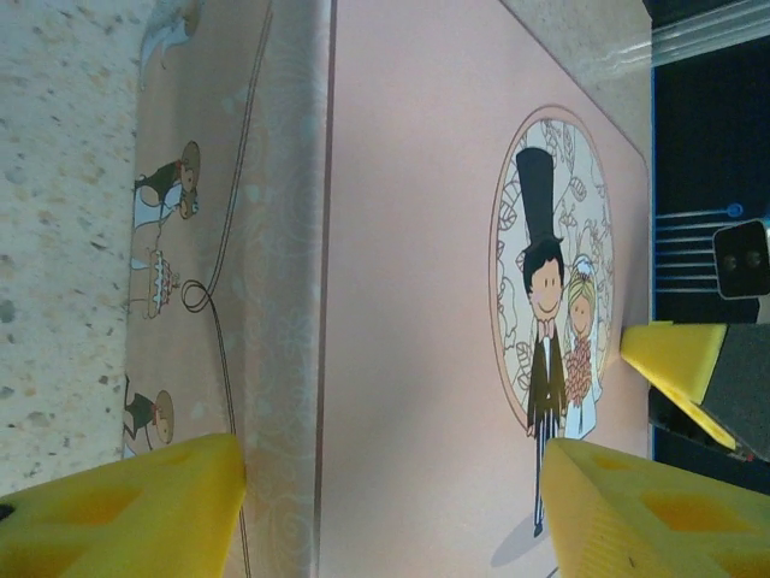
how far do I still have to push forward to be even with the tin seen at x=409, y=241
Answer in metres.
=> 0.024
Could you work out how far sideways the hand must move to line up with the tin seen at x=409, y=241? Answer in metres. Positive means right.
=> +0.003
How far up or down in the gripper frame must the TCP shift to be aligned with the tin seen at x=409, y=241? Answer in metres. Positive means down.
=> -0.037
